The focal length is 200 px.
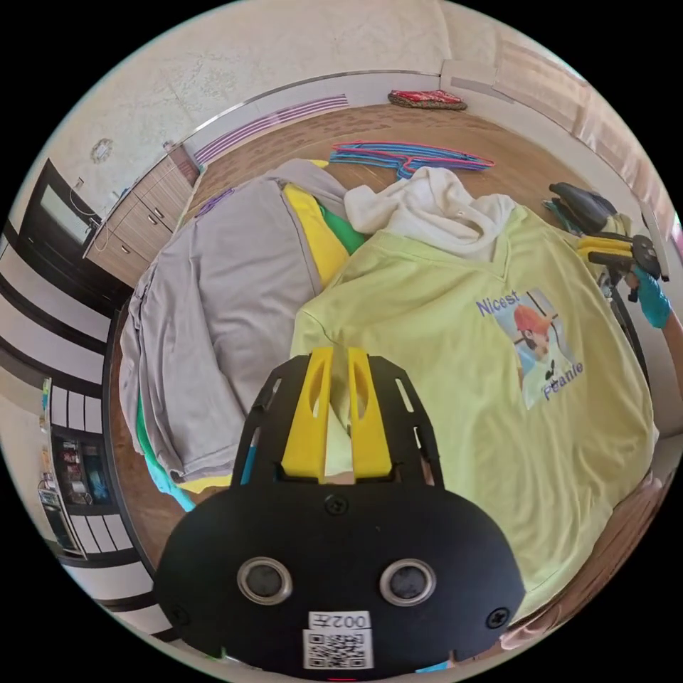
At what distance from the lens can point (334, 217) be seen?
28.6 cm

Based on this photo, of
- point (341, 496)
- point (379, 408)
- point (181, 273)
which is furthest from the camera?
point (181, 273)

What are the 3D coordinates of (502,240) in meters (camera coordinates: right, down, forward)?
(0.244, -0.165, 0.229)

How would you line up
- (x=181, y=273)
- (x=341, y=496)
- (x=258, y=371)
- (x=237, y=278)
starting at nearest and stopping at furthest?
(x=341, y=496)
(x=258, y=371)
(x=237, y=278)
(x=181, y=273)

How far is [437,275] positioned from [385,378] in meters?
0.175

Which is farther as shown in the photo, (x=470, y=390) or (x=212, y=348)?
(x=212, y=348)

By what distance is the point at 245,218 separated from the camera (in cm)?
30.1

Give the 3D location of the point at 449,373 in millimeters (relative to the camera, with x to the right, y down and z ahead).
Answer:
(103, 26, 183)

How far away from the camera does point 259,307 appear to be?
0.827 ft

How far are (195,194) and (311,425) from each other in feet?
4.216

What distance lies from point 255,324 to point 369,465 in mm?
236

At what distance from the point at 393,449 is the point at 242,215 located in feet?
1.412

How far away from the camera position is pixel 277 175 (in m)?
0.266

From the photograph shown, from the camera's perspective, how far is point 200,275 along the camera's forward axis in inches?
11.34

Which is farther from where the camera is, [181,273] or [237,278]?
[181,273]

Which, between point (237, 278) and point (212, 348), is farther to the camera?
point (237, 278)

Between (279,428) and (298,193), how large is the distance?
1.135 ft

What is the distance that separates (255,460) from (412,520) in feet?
0.178

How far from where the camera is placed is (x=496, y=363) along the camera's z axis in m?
0.191

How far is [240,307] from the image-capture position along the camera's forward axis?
255 millimetres

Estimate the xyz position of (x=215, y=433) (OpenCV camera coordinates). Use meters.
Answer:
(-0.167, 0.111, 0.213)

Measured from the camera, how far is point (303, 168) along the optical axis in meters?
0.276

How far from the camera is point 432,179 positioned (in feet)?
0.926
